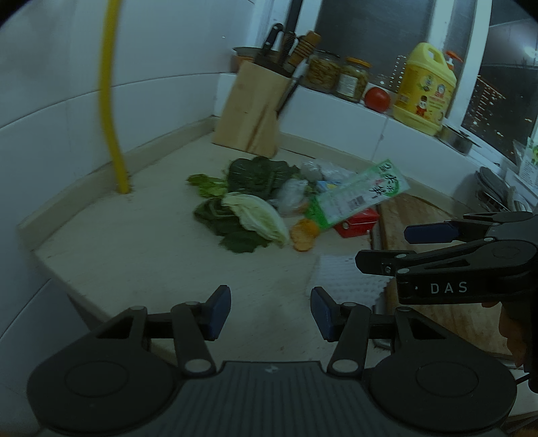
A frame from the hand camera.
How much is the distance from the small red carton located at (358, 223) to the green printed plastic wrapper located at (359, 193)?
Looks like 4.5 cm.
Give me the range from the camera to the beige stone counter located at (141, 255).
That's 27.0 cm.
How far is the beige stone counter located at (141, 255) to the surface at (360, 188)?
About 31.5 cm.
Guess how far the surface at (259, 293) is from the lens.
About 26.6 cm.
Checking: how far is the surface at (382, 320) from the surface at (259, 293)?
They're about 19.1 cm apart.
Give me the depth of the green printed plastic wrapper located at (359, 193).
Approximately 35.4 cm.
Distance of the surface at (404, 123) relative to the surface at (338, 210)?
Roughly 36.6 cm.
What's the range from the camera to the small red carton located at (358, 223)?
The small red carton located at (358, 223) sits about 36.4 cm away.
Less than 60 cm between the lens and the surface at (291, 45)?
Yes
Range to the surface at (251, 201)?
31.9 cm, roughly.
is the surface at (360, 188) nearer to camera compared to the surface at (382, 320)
No
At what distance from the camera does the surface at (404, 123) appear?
Roughly 51.5 cm.
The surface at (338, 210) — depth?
Estimated at 36.0 cm.
